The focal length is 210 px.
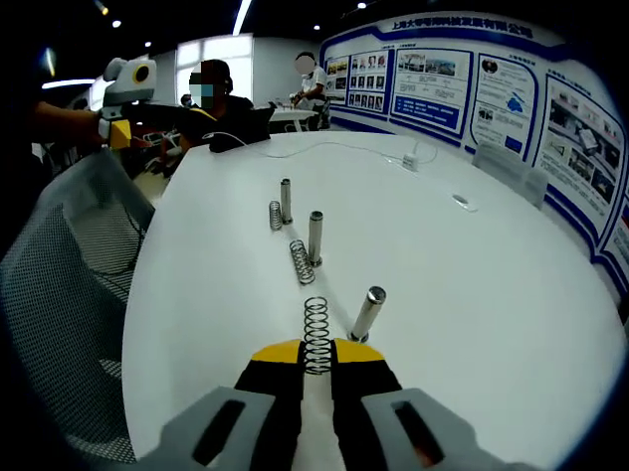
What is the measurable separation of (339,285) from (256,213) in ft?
0.54

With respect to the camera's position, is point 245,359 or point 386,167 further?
point 386,167

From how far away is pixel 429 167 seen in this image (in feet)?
1.85

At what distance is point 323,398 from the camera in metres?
0.11

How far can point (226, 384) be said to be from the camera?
112mm

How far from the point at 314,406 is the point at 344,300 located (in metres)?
0.10

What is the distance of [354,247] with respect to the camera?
23.9 centimetres

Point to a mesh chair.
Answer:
(57,295)

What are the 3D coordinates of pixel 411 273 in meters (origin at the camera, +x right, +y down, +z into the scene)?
(0.105, 0.041, 0.207)

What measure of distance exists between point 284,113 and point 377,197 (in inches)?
80.68

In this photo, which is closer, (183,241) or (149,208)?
(183,241)

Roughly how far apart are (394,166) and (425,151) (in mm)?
423

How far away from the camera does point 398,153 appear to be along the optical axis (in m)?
0.65

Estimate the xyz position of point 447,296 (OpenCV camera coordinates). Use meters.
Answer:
(0.139, 0.063, 0.181)

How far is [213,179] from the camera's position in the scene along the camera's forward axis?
1.303 feet

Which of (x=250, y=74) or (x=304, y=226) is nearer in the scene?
(x=304, y=226)

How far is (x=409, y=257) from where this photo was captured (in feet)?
0.75

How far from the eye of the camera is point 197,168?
0.47 m
